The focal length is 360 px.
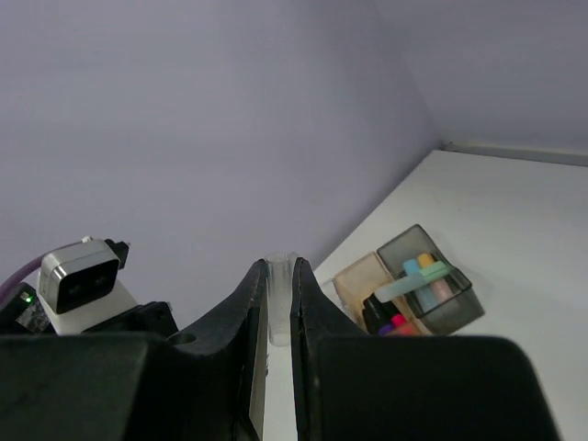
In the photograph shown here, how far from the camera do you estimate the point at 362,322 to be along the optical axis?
55.7 cm

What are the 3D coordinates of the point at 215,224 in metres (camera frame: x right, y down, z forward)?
(-0.149, 0.003, 0.676)

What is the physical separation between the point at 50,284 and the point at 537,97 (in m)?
0.683

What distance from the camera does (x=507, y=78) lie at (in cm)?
58.7

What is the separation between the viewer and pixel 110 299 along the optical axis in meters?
0.267

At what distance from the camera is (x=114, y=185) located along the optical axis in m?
0.590

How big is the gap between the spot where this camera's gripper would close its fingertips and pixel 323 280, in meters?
0.579

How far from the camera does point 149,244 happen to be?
0.636m

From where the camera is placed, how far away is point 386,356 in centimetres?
3.2

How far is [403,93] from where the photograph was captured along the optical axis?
0.772m

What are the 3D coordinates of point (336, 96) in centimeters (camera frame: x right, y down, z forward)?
(8.0, -25.0, 71.2)

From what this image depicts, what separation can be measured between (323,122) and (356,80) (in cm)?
11.0

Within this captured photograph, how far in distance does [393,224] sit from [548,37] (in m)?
0.372

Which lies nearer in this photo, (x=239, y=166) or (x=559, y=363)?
(x=559, y=363)

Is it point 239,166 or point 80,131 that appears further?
point 239,166

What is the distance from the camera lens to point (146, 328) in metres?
0.258

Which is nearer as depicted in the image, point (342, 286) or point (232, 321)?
point (232, 321)

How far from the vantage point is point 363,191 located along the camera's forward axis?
2.598ft

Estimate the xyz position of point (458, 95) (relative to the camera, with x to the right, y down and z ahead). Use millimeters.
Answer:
(316, -248, 697)

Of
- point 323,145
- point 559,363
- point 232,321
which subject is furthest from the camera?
point 323,145

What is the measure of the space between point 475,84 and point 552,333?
446 millimetres

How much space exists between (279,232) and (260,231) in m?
0.041

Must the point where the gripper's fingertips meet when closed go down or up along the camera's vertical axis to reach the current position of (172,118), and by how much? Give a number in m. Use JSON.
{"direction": "up", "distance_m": 0.193}

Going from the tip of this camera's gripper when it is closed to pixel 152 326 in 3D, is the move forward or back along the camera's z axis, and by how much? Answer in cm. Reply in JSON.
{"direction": "forward", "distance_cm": 11.2}

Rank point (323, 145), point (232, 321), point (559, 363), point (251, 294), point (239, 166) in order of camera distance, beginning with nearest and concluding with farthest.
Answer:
point (232, 321) < point (251, 294) < point (559, 363) < point (239, 166) < point (323, 145)

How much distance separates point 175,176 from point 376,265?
0.371 meters

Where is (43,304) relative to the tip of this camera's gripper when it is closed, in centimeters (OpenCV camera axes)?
(-16.9, 3.7, 9.8)
